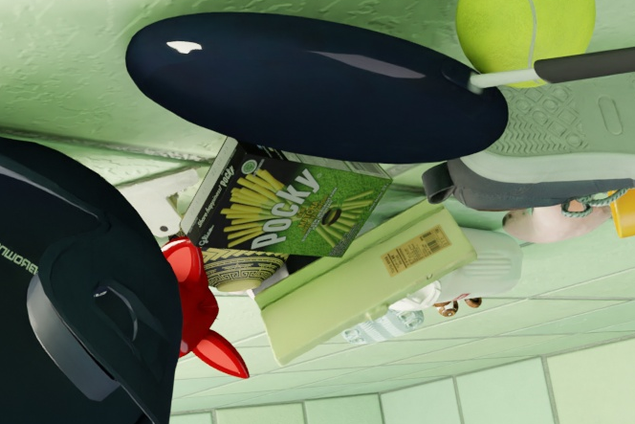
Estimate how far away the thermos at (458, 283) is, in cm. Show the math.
Opposite edges: (392, 303), (520, 278)
Physical size parallel to the image plane ≈ 13.7 cm
Apparent size = √((520 − 392)² + (303 − 278)²) = 130 px
Focal length ≈ 880 px
Distance = focal length × physical size ÷ apparent size = 880 × 13.7 ÷ 130 = 92.7 cm
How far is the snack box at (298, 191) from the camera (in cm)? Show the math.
Opposite edges: (198, 188), (367, 220)
Physical size parallel to the image plane ≈ 12.7 cm
Apparent size = √((367 − 198)² + (220 − 188)²) = 172 px
Distance = focal length × physical size ÷ apparent size = 880 × 12.7 ÷ 172 = 65.0 cm
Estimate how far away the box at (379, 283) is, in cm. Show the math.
Opposite edges: (267, 333), (461, 226)
Physical size parallel to the image plane ≈ 19.1 cm
Apparent size = √((461 − 267)² + (333 − 226)²) = 222 px
Distance = focal length × physical size ÷ apparent size = 880 × 19.1 ÷ 222 = 75.7 cm
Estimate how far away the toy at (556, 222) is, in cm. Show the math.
Opposite edges: (503, 230), (611, 212)
Physical size parallel to the image plane ≈ 10.6 cm
Apparent size = √((611 − 503)² + (230 − 212)²) = 109 px
Distance = focal length × physical size ÷ apparent size = 880 × 10.6 ÷ 109 = 85.6 cm
